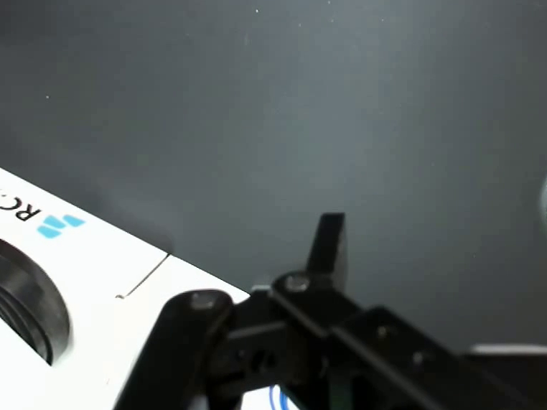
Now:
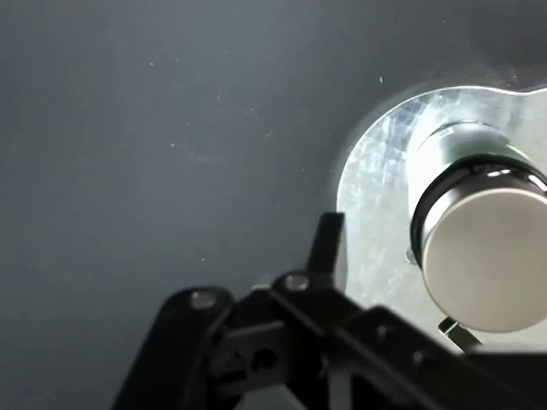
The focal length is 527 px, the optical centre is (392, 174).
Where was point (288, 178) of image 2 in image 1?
[514, 206]
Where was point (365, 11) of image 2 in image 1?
[544, 113]
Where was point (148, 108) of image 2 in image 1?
[432, 186]
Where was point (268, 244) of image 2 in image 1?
[508, 242]
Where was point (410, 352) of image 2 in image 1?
on the gripper
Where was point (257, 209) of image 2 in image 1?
[499, 225]
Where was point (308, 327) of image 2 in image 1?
on the gripper
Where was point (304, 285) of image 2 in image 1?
on the gripper
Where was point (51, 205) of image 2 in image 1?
[389, 243]
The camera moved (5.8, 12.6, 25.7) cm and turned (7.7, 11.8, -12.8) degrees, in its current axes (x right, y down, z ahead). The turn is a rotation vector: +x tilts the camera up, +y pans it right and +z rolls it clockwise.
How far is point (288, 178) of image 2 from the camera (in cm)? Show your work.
In image 1: (514, 206)
Lens distortion: small
With the camera's turn undone = (514, 206) rotated by (-7.7, -11.8, 12.8) degrees = (387, 290)
Shift in y = 290 − 178 = 112 px
Pixels from centre = 290 − 174 = 116 px
Depth = (focal length × move down − pixels from centre × move ahead) ÷ shift = (527 × 12.6 − 116 × 25.7) ÷ 112 = (6640.2 − 2981.2) ÷ 112 = 3659 ÷ 112 = 32.7 cm
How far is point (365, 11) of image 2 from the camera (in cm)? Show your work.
In image 1: (544, 113)
Lens distortion: small
With the camera's turn undone = (544, 113) rotated by (-7.7, -11.8, 12.8) degrees = (433, 207)
Shift in y = 207 − 11 = 196 px
Pixels from centre = 207 − 174 = 33 px
Depth = (focal length × move down − pixels from centre × move ahead) ÷ shift = (527 × 12.6 − 33 × 25.7) ÷ 196 = (6640.2 − 848.1) ÷ 196 = 5792.1 ÷ 196 = 29.6 cm
